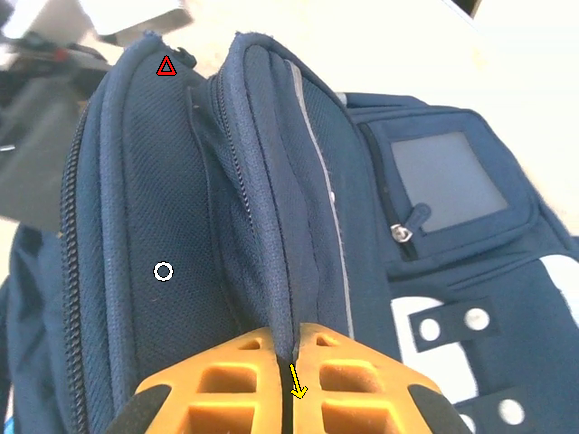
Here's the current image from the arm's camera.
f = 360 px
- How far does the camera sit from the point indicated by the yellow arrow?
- around 60 millimetres
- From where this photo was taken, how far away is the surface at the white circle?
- around 87 millimetres
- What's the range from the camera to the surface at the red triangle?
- around 111 millimetres
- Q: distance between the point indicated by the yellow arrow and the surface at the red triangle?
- around 101 millimetres
